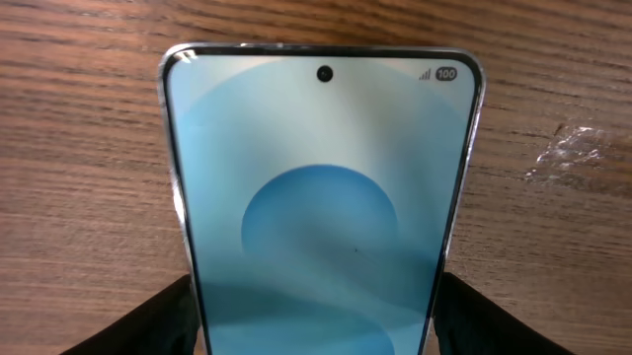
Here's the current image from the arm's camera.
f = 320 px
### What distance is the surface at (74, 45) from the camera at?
~0.071 m.

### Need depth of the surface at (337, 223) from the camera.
~0.077 m.

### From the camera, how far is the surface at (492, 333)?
~0.062 m.

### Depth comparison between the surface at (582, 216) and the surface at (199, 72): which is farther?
The surface at (582, 216).

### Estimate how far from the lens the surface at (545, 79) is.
~0.080 m.

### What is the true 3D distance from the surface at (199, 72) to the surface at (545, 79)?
~0.083 m.

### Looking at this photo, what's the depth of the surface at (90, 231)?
~0.089 m.

